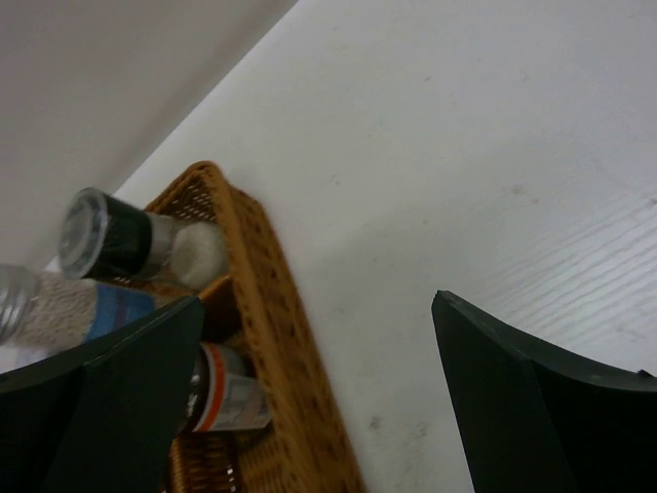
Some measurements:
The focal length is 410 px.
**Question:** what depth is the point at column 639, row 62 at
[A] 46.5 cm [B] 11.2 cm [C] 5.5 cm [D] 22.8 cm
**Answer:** [D]

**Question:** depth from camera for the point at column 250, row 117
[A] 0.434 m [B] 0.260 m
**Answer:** [A]

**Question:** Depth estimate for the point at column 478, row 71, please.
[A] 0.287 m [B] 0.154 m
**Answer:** [A]

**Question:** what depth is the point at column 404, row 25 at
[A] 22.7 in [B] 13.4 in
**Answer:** [B]

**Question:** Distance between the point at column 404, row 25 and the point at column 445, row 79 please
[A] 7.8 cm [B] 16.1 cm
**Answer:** [A]

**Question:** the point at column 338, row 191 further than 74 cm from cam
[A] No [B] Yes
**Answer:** [A]

